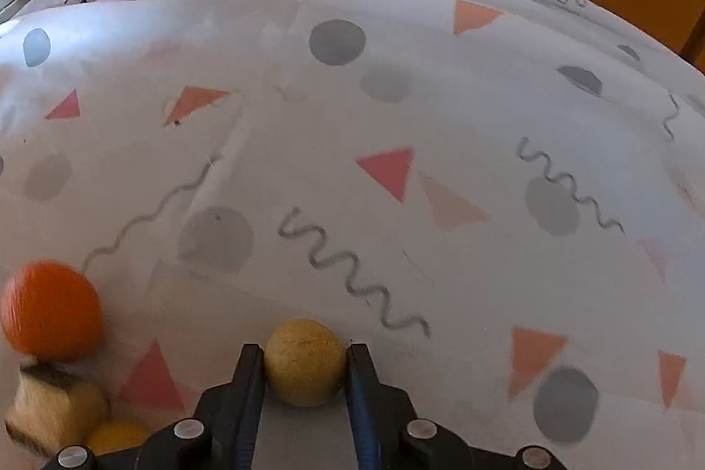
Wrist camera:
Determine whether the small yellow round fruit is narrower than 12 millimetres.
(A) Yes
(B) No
(B)
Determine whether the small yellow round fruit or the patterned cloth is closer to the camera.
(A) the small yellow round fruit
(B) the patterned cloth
(A)
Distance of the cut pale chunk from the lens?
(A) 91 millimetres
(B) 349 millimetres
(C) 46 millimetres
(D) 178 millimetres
(A)
